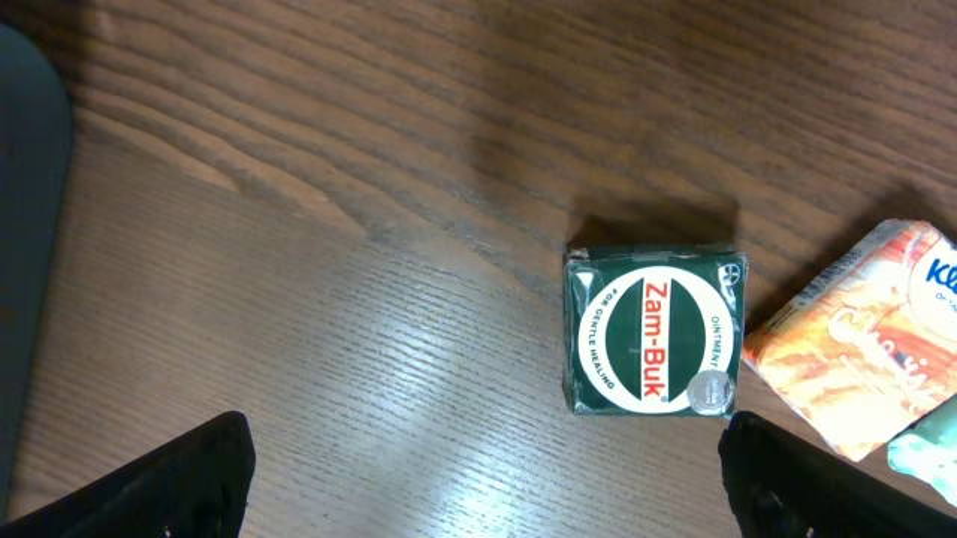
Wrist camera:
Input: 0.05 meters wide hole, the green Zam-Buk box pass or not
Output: No.
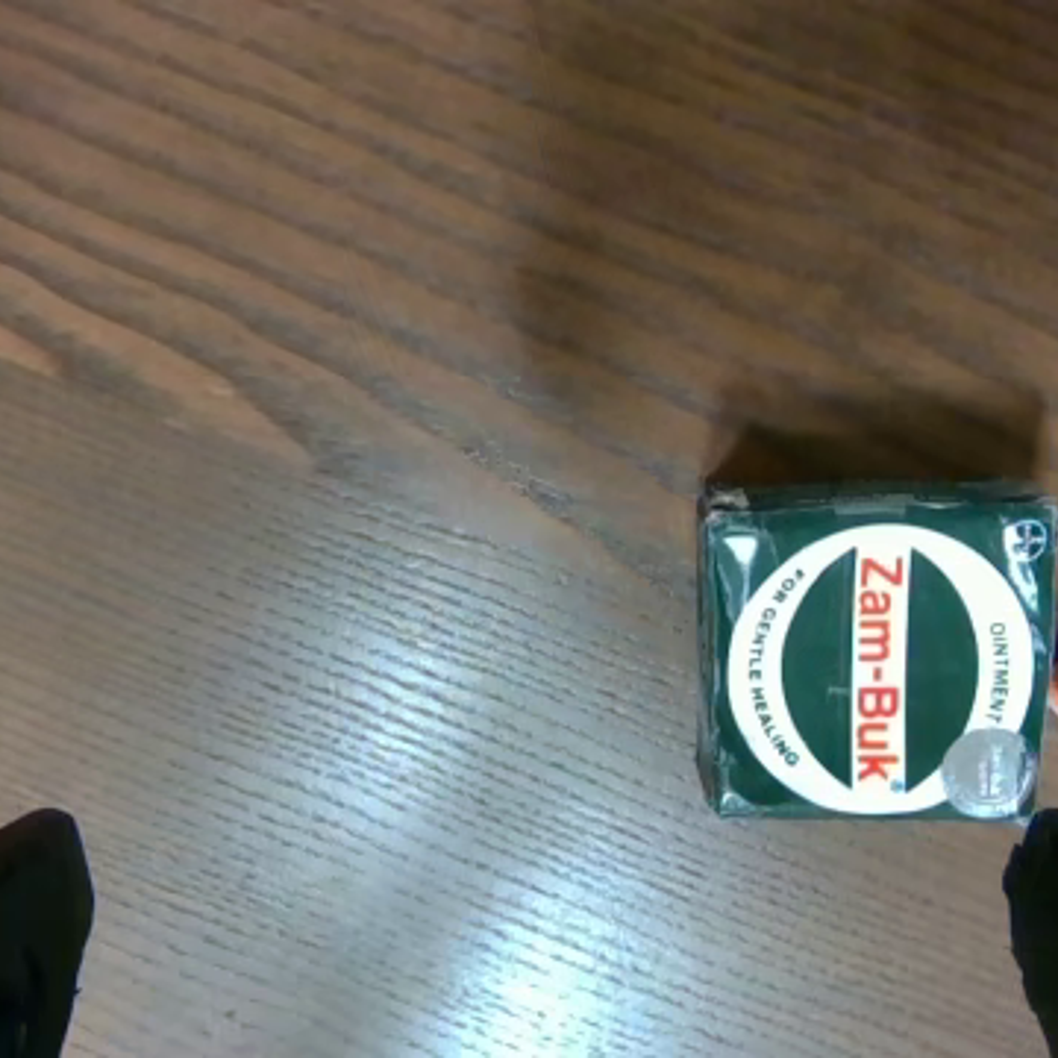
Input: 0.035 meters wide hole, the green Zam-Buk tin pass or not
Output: No.
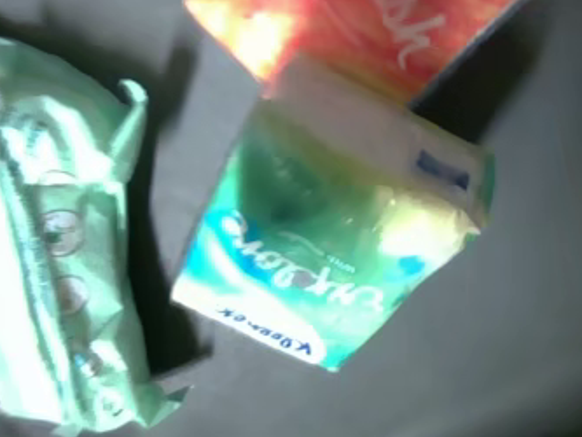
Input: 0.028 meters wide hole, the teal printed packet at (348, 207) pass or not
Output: No.
